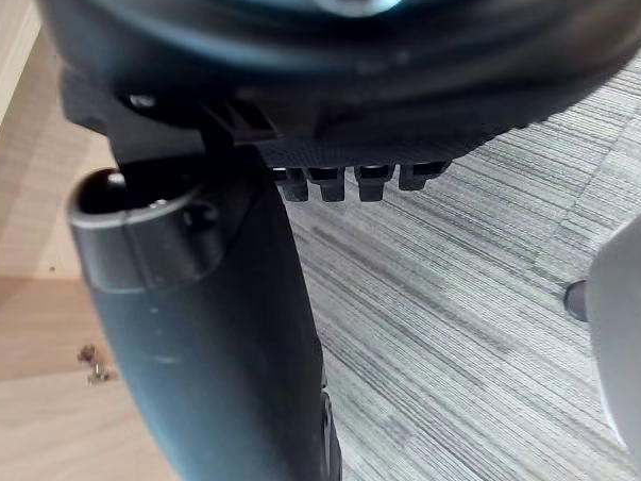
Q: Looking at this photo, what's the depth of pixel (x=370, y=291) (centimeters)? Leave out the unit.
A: 63.3
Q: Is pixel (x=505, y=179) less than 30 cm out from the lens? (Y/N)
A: N
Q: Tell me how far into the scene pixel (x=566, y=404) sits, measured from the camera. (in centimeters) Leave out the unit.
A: 45.8
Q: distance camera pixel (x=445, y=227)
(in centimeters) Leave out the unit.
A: 58.3
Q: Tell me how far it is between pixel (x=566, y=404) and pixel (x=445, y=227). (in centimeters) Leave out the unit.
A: 32.9
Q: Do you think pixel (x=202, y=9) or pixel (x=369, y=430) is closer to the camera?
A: pixel (x=202, y=9)
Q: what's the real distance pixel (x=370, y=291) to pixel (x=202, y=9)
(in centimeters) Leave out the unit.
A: 61.8
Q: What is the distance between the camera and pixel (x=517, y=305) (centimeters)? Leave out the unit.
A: 50.8
